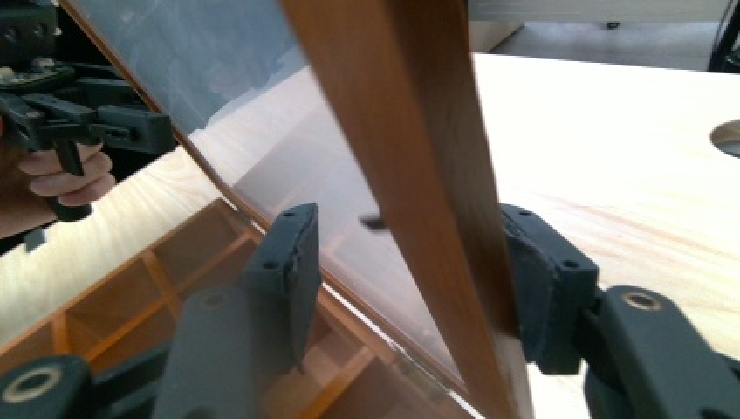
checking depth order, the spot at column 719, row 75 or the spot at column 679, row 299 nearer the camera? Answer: spot at column 679, row 299
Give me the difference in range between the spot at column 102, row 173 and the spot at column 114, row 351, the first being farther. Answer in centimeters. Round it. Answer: 5
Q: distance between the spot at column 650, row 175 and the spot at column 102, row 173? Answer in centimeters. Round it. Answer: 39
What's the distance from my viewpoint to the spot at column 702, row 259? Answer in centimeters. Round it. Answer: 21
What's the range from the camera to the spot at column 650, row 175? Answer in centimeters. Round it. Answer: 26
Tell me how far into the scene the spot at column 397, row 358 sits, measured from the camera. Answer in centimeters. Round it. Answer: 16
